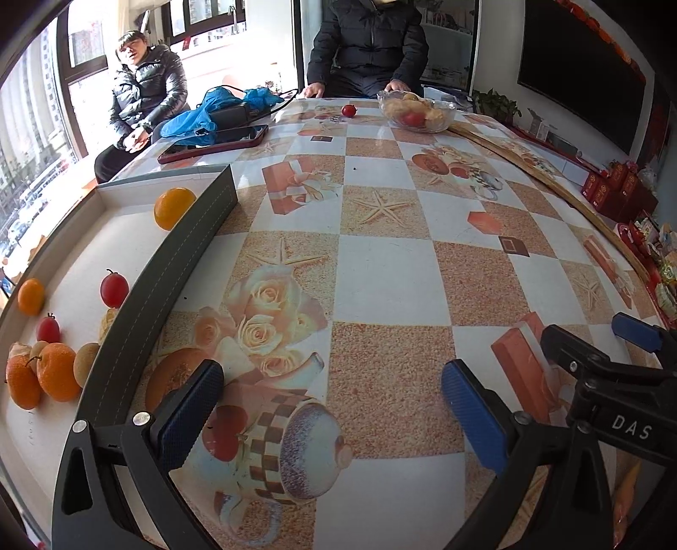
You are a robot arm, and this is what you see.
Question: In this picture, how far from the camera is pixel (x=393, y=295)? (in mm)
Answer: about 140 mm

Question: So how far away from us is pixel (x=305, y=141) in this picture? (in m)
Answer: about 0.279 m

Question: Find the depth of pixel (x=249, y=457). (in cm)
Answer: about 8.8 cm

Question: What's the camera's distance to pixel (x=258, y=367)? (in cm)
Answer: about 11.4 cm

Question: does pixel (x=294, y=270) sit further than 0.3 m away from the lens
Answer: no

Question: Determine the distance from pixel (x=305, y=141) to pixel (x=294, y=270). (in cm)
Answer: about 21.1 cm

